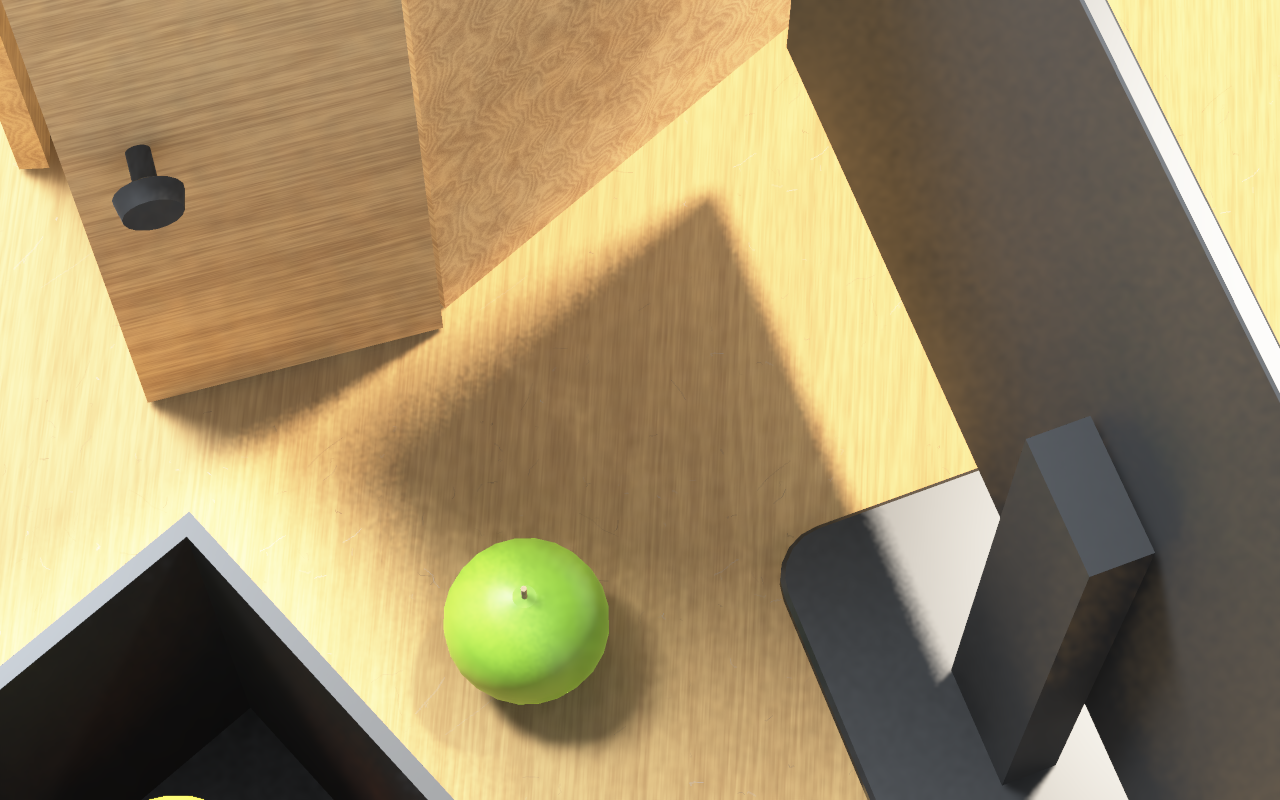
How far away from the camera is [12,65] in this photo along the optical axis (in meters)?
1.370

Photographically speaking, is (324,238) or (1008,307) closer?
(1008,307)

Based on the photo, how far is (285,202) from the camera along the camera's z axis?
1274 mm

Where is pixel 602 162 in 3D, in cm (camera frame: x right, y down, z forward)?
(-1.7, -10.9, 144.6)

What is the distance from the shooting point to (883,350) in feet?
4.690

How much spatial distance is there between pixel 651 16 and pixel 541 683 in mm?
291

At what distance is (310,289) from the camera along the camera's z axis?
1.354m

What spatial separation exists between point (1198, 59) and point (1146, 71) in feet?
0.085

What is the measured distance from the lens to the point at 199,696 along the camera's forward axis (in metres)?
1.301

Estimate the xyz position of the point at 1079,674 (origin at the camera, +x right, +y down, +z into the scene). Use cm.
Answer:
(16.9, 10.6, 121.5)

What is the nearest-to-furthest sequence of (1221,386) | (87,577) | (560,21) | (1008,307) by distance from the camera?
(1221,386) < (1008,307) < (560,21) < (87,577)

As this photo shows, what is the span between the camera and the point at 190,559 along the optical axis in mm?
1180

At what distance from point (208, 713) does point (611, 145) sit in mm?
320

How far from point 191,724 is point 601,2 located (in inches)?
13.64

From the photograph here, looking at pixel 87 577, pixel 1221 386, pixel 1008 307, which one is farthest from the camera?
pixel 87 577

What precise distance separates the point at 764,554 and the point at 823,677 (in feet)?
0.213

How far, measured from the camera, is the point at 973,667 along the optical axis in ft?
4.323

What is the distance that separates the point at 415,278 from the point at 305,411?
89 mm

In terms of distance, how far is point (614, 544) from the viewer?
4.571ft

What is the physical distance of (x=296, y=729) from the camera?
1.285 m

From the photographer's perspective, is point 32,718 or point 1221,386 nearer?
point 1221,386

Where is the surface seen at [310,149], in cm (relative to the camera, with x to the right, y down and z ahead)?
(-12.9, -9.8, 123.9)

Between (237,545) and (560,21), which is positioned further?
(237,545)
